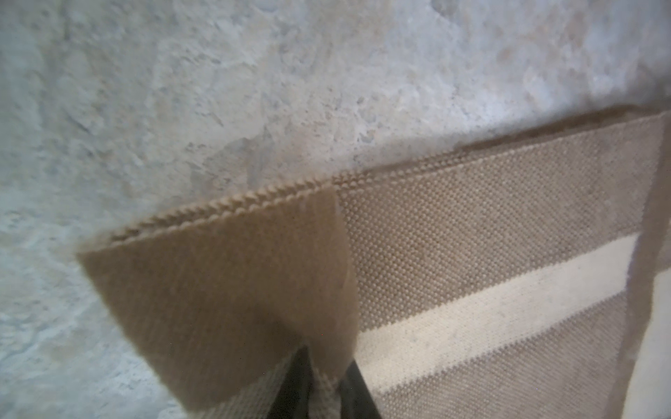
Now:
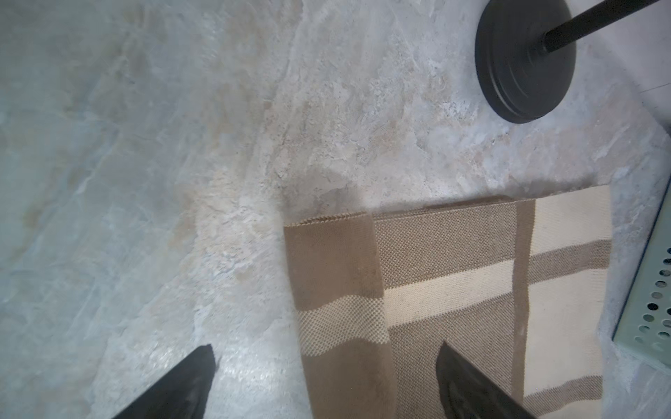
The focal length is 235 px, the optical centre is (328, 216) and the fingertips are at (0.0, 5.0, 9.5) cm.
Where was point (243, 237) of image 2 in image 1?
[36, 278]
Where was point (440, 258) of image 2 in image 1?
[493, 251]
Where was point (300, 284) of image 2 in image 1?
[164, 370]
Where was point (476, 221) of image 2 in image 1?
[574, 166]
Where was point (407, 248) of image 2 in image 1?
[422, 242]
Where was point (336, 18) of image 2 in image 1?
out of view
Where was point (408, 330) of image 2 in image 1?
[428, 387]
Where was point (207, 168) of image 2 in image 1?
out of view
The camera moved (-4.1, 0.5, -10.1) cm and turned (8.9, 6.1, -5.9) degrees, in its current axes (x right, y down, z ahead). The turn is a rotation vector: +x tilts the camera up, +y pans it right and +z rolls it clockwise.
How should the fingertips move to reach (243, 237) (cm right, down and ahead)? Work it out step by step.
Match in image 1: (36, 278)
Lens distortion: small
Without the rotation = (36, 278) rotated by (-8.9, -6.1, 5.9) degrees = (-64, 294)
Disparity in x = -64 − 243 = -307 px
Pixels from centre = -64 − 328 = -392 px
Depth = (focal length × move right − pixels from centre × move ahead) / disparity = (235 × (-4.1) − (-392) × (-10.1)) / (-307) = (-963.5 − 3959.2) / (-307) = -4922.7 / (-307) = 16.0 cm
Right of the camera = (x − centre x) × depth / focal length = (243 − 328) × 16.0 / 235 = -5.8 cm
Down from the camera = (y − centre y) × depth / focal length = (237 − 216) × 16.0 / 235 = 1.4 cm
Offset = (right, down, depth) − fingertips = (-5.8, 1.4, 16.0) − (0.0, 5.0, 9.5) = (-5.8, -3.6, 6.5) cm
Is that point where the fingertips would close? no
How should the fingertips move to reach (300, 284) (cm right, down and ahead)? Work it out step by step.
Match in image 1: (164, 370)
Lens distortion: small
Without the rotation = (164, 370) rotated by (-8.9, -6.1, 5.9) degrees = (77, 424)
Disparity in x = 77 − 300 = -223 px
Pixels from centre = 77 − 328 = -251 px
Depth = (focal length × move right − pixels from centre × move ahead) / disparity = (235 × (-4.1) − (-251) × (-10.1)) / (-223) = (-963.5 − 2535.1) / (-223) = -3498.6 / (-223) = 15.7 cm
Right of the camera ≈ -1.9 cm
Down from the camera ≈ 4.2 cm
Offset = (right, down, depth) − fingertips = (-1.9, 4.2, 15.7) − (0.0, 5.0, 9.5) = (-1.9, -0.8, 6.2) cm
Is that point where the fingertips would close? no
